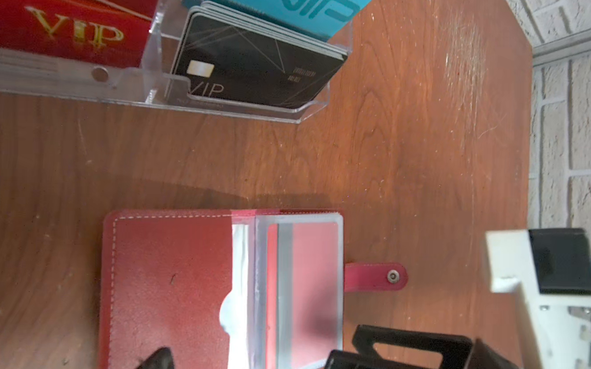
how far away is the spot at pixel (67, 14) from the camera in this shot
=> About 119 millimetres.
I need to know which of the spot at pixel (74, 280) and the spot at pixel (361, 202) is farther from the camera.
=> The farther one is the spot at pixel (361, 202).
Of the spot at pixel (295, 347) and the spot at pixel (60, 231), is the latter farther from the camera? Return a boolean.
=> False
